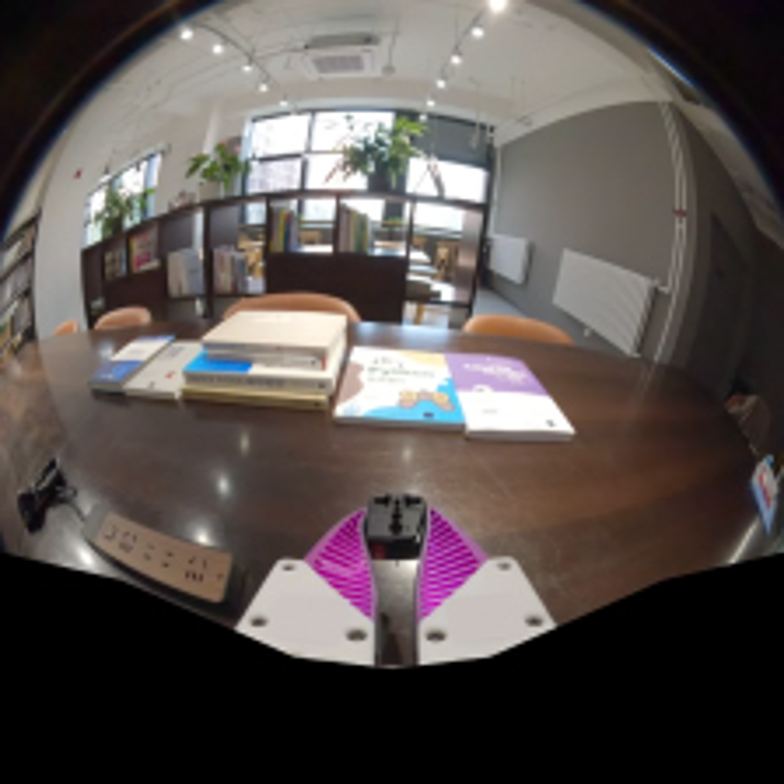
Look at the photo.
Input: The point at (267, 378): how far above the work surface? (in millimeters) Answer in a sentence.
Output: Its height is 41 mm.
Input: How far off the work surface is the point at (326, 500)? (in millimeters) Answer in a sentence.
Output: Its height is 0 mm.
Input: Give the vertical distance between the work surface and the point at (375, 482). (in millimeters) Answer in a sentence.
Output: Its height is 0 mm.
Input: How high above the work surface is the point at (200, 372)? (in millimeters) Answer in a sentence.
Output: It's 45 mm up.
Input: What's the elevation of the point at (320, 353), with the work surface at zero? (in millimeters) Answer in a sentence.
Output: It's 74 mm up.
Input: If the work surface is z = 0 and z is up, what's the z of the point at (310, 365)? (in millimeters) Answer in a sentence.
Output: Its height is 55 mm.
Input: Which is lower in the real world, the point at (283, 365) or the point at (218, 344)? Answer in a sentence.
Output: It's the point at (283, 365).
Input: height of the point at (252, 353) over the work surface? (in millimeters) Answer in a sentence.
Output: It's 64 mm up.
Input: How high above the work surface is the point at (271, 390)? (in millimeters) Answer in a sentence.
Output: It's 21 mm up.
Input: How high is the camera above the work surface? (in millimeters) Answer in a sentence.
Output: It's 272 mm up.
